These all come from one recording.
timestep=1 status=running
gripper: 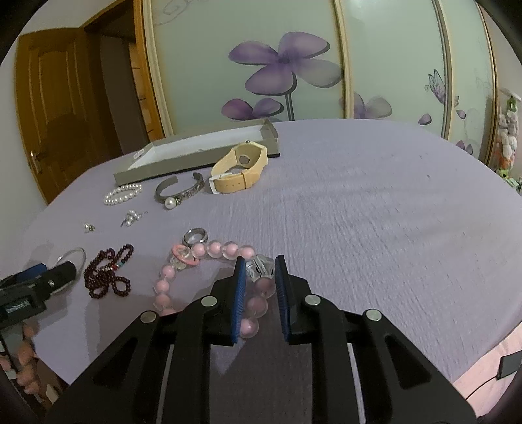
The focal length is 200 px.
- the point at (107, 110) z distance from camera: 1.336 meters
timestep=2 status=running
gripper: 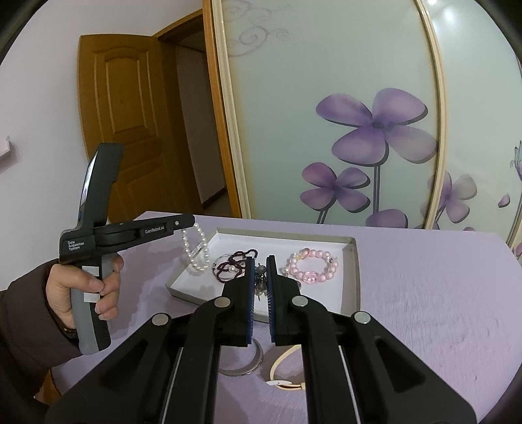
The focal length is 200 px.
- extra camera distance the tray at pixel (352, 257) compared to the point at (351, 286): 0.052 meters
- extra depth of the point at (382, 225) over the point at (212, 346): 0.674 meters
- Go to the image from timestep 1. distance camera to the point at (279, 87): 0.720 meters
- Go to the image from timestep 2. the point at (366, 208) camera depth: 0.718 meters
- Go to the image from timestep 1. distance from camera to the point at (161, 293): 0.116 meters
